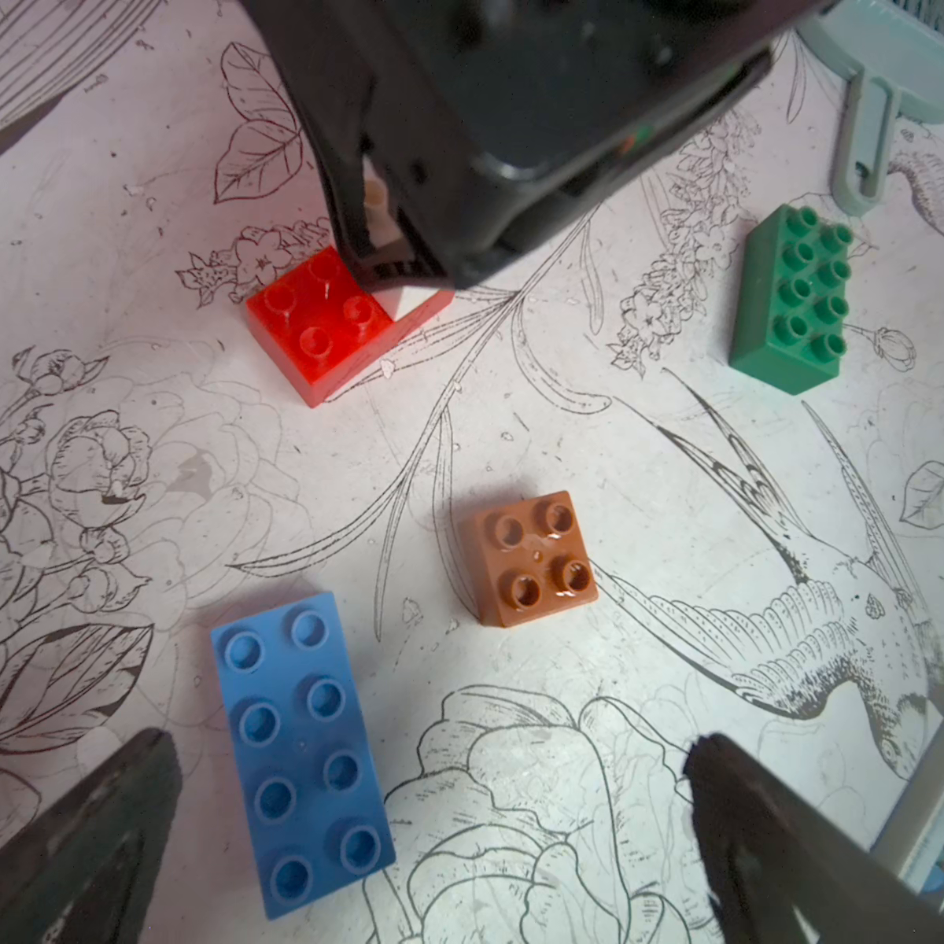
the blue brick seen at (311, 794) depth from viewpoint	5 inches
